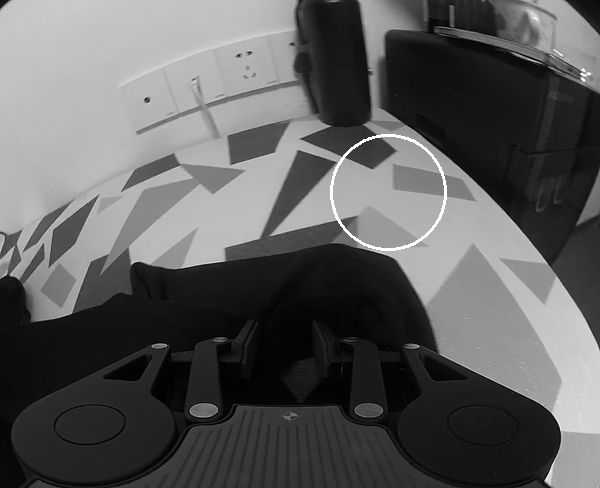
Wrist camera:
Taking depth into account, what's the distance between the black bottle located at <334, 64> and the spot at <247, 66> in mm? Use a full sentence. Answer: Measured point to point, the black bottle located at <334, 64> and the spot at <247, 66> are 145 millimeters apart.
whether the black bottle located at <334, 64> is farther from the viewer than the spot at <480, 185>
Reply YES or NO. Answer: YES
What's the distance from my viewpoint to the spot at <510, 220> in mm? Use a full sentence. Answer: The distance between the lens and the spot at <510, 220> is 205 millimeters.
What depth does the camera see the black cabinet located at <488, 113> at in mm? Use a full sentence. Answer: Looking through the camera, the black cabinet located at <488, 113> is about 212 millimeters away.
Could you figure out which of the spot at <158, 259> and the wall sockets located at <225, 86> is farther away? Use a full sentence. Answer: Of the spot at <158, 259> and the wall sockets located at <225, 86>, the more distant from the viewpoint is the wall sockets located at <225, 86>.
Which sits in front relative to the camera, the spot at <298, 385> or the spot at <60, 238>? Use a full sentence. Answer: Between the spot at <298, 385> and the spot at <60, 238>, the lens is nearest to the spot at <298, 385>.
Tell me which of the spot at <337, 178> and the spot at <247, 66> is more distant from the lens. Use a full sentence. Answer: Between the spot at <337, 178> and the spot at <247, 66>, the one lying at greater depth is the spot at <247, 66>.
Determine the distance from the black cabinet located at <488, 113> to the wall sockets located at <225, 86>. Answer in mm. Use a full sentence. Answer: The Euclidean distance from the black cabinet located at <488, 113> to the wall sockets located at <225, 86> measures 381 millimeters.
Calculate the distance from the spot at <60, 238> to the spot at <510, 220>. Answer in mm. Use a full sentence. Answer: The actual distance between the spot at <60, 238> and the spot at <510, 220> is close to 605 millimeters.
